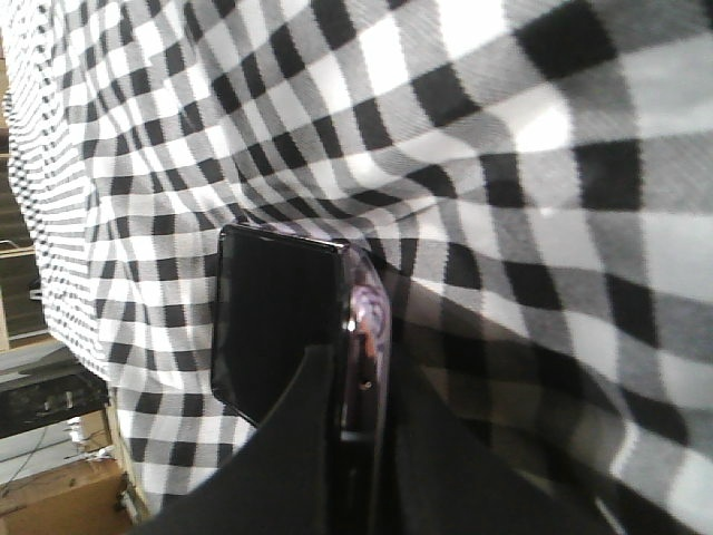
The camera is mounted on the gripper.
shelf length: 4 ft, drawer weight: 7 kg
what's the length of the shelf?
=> 4 ft
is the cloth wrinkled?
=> yes, it's wrinkled
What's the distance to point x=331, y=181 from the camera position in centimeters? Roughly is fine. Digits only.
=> 13
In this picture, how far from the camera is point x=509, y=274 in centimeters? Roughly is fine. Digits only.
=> 10
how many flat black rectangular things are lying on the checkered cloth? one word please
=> one
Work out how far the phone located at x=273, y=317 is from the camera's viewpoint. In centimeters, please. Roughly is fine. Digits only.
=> 19
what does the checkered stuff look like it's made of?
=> it looks like it's made of woven fabric, maybe cotton.
